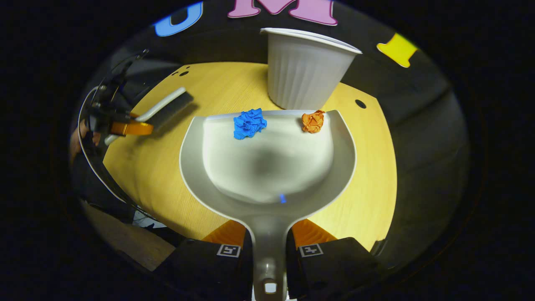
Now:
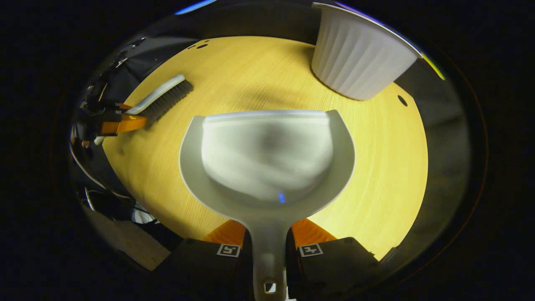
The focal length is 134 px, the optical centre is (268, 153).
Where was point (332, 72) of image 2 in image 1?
[279, 93]
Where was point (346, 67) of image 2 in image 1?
[287, 87]
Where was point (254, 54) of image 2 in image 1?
[224, 82]
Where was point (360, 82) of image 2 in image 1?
[302, 98]
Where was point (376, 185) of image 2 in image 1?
hidden
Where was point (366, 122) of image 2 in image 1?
hidden
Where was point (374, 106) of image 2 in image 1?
hidden
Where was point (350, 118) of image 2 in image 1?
hidden
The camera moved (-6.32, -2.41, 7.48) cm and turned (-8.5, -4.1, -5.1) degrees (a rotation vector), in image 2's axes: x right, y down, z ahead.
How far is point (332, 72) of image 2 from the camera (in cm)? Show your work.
Same point in image 1: (279, 93)
Lens distortion: too large to triangulate
Depth by eye ≈ 20.2 cm
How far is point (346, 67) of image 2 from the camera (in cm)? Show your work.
Same point in image 1: (287, 87)
Lens distortion: too large to triangulate
Depth by eye ≈ 16.3 cm
